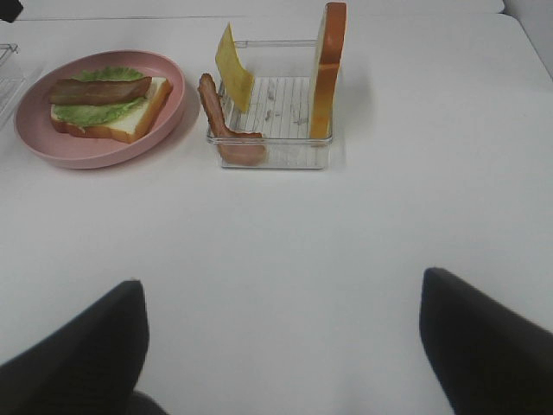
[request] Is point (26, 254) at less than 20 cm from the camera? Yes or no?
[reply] No
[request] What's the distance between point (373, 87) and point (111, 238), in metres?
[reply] 0.369 m
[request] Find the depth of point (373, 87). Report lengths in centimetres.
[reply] 56.5 cm
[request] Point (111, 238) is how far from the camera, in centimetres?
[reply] 43.3 cm
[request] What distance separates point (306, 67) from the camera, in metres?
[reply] 0.578 m
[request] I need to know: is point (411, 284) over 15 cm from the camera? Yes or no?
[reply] Yes
